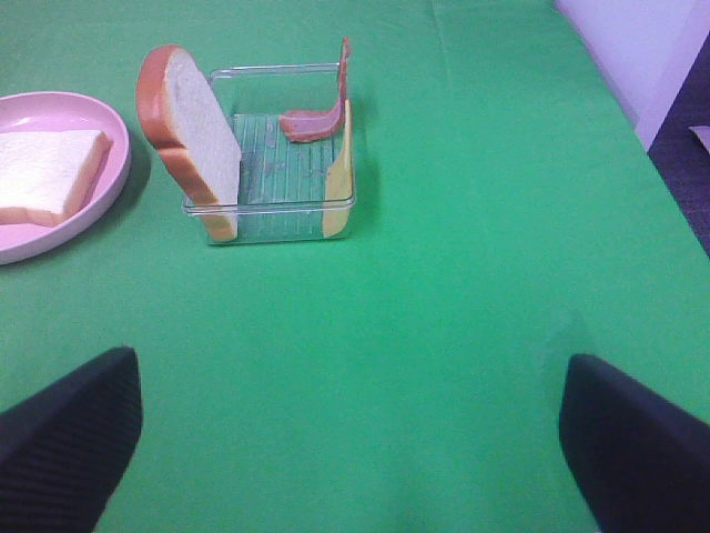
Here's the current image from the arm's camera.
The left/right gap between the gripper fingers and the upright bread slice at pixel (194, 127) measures 11 centimeters left.
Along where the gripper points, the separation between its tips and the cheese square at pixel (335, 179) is 36 centimeters.
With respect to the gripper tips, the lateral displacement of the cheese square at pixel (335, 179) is 1 centimeter left.
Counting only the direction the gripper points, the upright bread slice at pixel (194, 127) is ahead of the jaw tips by 32 centimeters.
